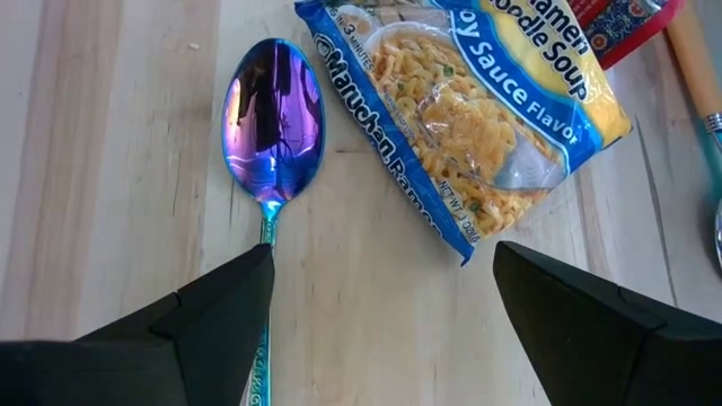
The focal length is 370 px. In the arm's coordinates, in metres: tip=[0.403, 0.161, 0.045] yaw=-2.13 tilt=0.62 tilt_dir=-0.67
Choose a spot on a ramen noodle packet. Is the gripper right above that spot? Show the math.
Ramen noodle packet: at (469, 82)
Spot straight below the gripper: (374, 275)
Gap right in the picture ≈ 0.036 m
Gap up in the picture ≈ 0.077 m
Picture right, in the arm's axes = (cos(yaw), sin(yaw)) = (cos(-2.13), sin(-2.13)) = (-0.531, -0.848)
Picture up, in the arm's axes = (-sin(yaw), cos(yaw)) = (0.848, -0.531)
Move = gap right * picture right + gap up * picture up = 0.036 * (-0.531, -0.848) + 0.077 * (0.848, -0.531) = (0.046, -0.071) m
Goal = tip + move = (0.403, 0.161) + (0.046, -0.071) = (0.449, 0.090) m
Length of the move = sqrt(0.046^2 + (-0.071)^2) = 0.085 m
Lined up (within 0.02 m)? 0.085 >= 0.02, so no
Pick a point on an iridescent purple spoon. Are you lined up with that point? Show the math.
Iridescent purple spoon: at (274, 128)
Spot straight below the gripper: (374, 275)
Gap right in the picture ≈ -0.043 m
Gap up in the picture ≈ 0.055 m
Picture right, in the arm's axes = (cos(yaw), sin(yaw)) = (cos(-2.13), sin(-2.13)) = (-0.531, -0.848)
Picture up, in the arm's axes = (-sin(yaw), cos(yaw)) = (0.848, -0.531)
Move = gap right * picture right + gap up * picture up = -0.043 * (-0.531, -0.848) + 0.055 * (0.848, -0.531) = (0.069, 0.007) m
Goal = tip + move = (0.403, 0.161) + (0.069, 0.007) = (0.472, 0.168) m
Length of the move = sqrt(0.069^2 + 0.007^2) = 0.069 m
Lined up (within 0.02 m)? 0.069 >= 0.02, so no
